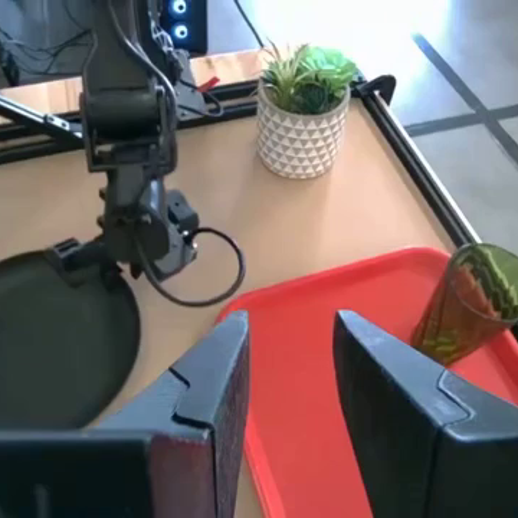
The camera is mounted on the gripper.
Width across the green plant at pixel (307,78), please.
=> 11.5 cm
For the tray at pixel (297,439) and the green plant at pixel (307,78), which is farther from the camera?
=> the green plant
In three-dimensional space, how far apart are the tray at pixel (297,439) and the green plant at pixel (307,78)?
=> 45.9 cm
